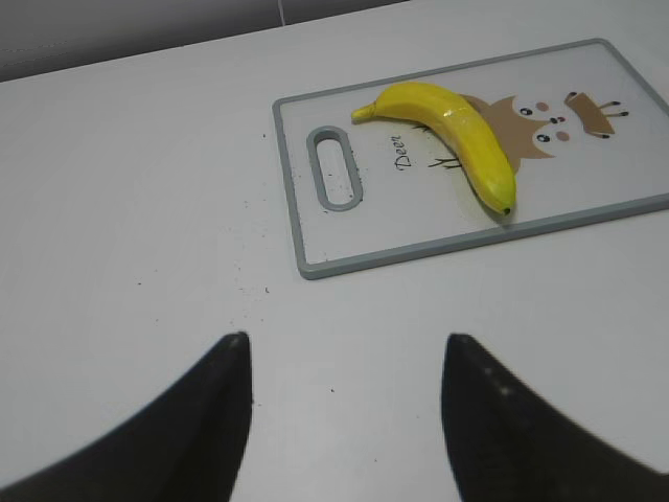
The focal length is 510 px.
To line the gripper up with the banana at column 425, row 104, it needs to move 3 inches right.
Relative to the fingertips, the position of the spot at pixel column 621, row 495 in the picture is lower.
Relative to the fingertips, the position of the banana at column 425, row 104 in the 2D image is higher.
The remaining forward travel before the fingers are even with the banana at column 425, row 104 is 15 inches.
